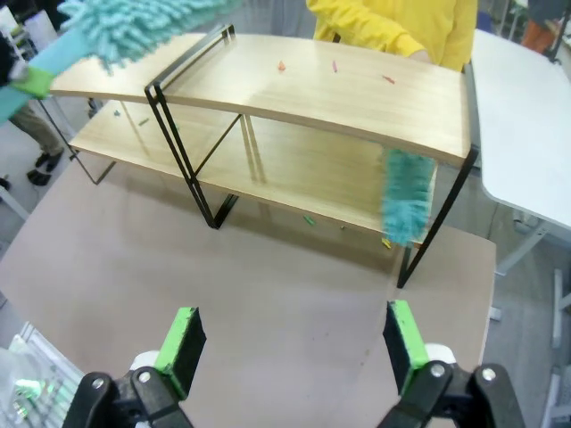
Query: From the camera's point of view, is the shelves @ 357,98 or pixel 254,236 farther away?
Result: pixel 254,236
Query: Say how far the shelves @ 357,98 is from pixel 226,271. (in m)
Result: ~0.418 metres
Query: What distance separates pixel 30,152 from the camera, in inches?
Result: ~87.6 inches
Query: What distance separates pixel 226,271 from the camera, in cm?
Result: ~62.9 centimetres
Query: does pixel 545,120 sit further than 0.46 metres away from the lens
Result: yes
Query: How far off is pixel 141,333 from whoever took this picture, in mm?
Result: ~565 millimetres
